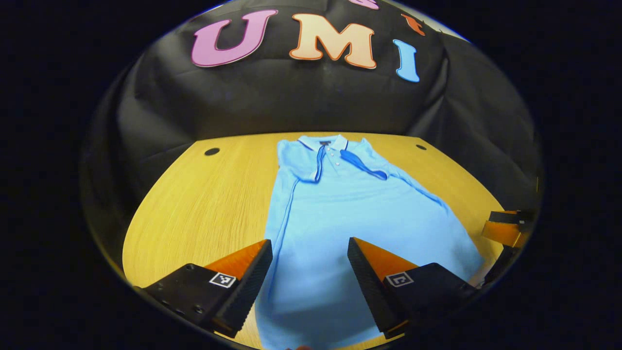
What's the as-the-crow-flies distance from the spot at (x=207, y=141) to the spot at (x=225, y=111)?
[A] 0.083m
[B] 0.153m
B
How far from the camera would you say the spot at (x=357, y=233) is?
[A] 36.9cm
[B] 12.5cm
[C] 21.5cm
C
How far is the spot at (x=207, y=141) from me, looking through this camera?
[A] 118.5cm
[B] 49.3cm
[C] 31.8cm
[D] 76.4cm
B
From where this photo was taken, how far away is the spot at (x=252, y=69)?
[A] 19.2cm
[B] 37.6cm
B
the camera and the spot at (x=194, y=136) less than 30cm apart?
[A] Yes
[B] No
B
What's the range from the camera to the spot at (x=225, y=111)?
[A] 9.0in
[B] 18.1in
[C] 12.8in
B
